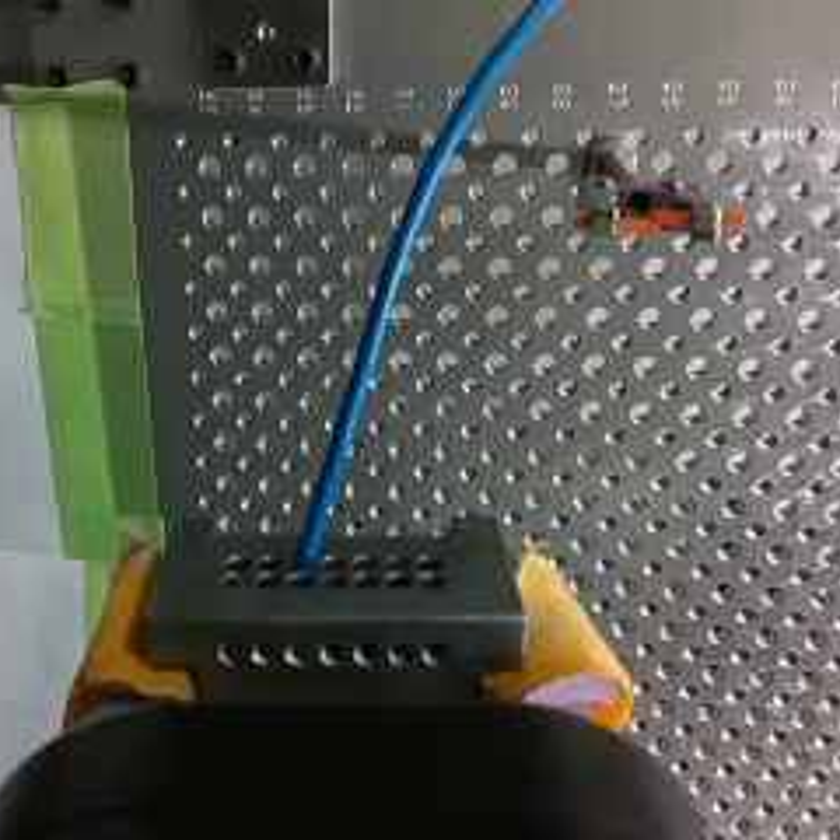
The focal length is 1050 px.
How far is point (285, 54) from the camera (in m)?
0.411
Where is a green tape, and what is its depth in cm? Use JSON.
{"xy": [71, 131], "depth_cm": 44.0}
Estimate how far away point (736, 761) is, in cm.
48.6
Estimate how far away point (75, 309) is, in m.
0.467
